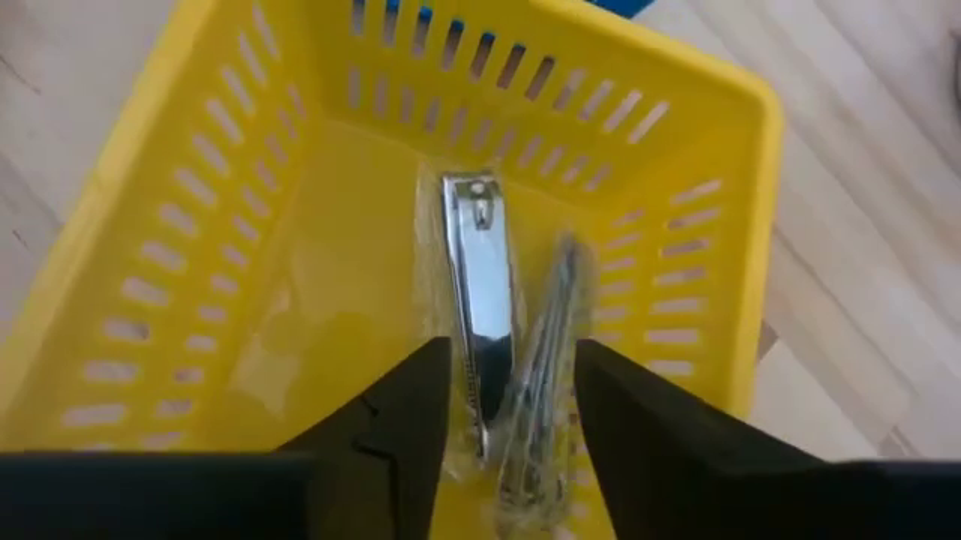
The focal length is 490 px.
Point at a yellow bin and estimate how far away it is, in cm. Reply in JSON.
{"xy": [210, 270], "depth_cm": 10.4}
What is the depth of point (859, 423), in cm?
16.2
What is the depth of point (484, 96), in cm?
12.1
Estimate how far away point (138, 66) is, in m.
0.133
